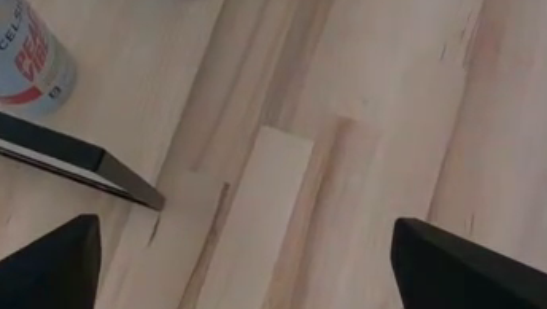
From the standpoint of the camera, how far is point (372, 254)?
0.378 m

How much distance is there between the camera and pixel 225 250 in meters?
0.372

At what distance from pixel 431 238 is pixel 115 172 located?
161 millimetres

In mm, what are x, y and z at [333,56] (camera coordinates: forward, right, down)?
(407, 45, -76)

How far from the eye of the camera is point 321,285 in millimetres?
371

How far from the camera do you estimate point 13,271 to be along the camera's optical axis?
71 mm

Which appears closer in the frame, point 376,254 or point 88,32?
point 88,32

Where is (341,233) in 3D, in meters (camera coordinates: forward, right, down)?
(0.380, 0.047, 0.057)

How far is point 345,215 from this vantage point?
0.383 metres

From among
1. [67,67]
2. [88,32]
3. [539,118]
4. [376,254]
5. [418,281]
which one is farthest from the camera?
[539,118]

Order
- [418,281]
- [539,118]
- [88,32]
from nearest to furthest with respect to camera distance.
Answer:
[418,281]
[88,32]
[539,118]

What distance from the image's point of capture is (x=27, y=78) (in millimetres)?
284

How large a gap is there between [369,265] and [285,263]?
0.196ft

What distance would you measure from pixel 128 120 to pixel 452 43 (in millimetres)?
255

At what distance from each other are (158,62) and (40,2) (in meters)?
0.100

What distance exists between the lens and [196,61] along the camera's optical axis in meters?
0.354

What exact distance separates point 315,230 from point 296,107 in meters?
0.093

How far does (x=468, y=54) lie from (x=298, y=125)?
0.143 m

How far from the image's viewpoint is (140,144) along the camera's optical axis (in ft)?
1.112

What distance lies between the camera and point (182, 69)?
352 millimetres

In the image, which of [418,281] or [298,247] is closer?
[418,281]

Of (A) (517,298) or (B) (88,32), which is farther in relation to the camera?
(B) (88,32)

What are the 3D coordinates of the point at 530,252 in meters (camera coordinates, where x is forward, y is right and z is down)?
(0.386, 0.180, 0.069)
